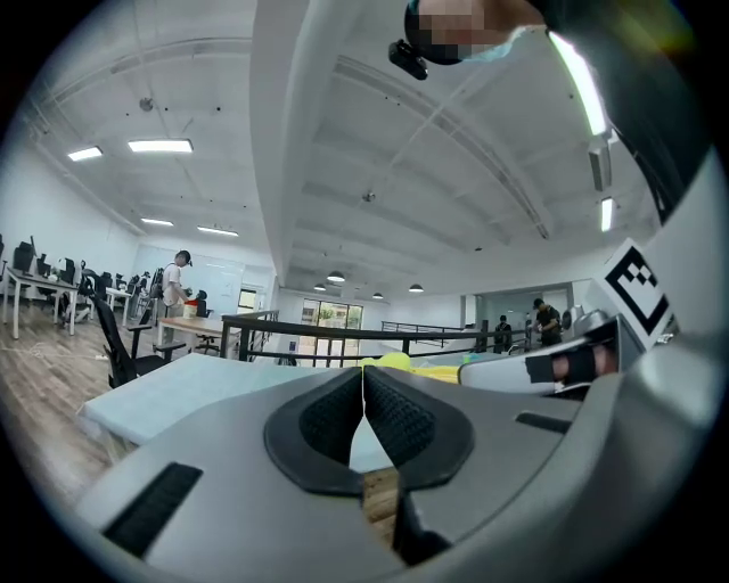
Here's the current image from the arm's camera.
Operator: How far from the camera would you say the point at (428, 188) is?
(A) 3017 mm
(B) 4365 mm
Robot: A
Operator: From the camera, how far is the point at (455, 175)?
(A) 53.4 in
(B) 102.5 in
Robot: B
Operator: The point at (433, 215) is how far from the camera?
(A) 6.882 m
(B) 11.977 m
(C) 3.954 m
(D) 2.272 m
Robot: C
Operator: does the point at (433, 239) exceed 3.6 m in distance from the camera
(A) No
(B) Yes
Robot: B
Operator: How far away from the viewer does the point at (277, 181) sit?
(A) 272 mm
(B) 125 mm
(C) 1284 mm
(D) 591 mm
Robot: C
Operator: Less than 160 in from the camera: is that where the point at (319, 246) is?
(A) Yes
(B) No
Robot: B
